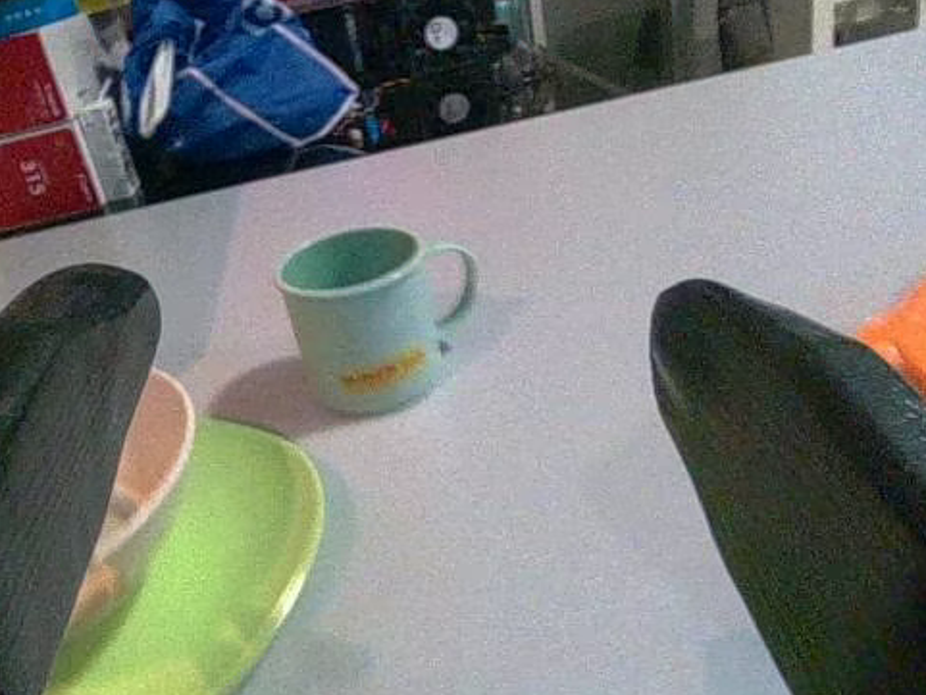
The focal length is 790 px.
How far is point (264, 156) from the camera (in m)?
0.947
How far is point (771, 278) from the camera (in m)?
0.445
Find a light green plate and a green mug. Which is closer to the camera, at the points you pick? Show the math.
Light green plate: at (218, 561), depth ≈ 33.0 cm
Green mug: at (374, 318), depth ≈ 38.7 cm
Comparison: 33.0 < 38.7
Closer: light green plate
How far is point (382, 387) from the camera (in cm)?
40.2
